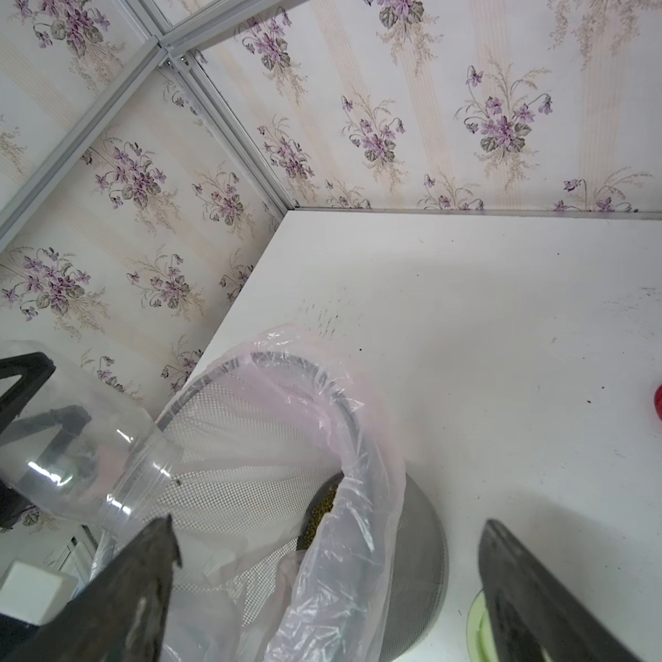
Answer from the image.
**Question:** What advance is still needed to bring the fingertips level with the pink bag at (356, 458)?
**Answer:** 4.0 inches.

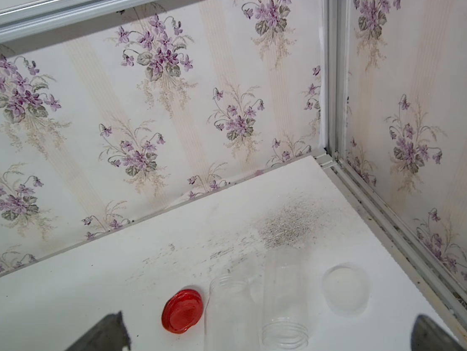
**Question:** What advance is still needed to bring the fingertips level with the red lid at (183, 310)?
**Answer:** 9.7 inches.

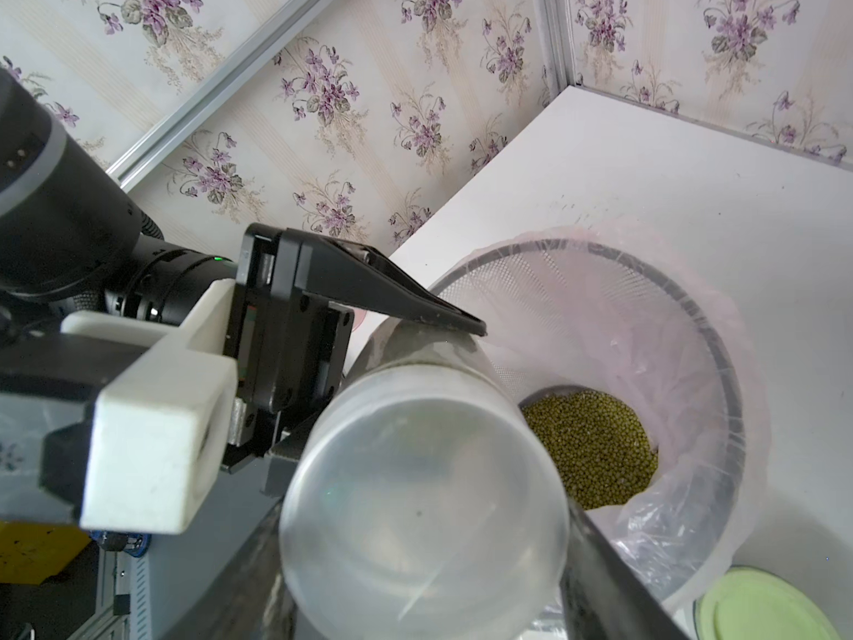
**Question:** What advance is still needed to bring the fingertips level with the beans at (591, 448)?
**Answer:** 10.0 inches.

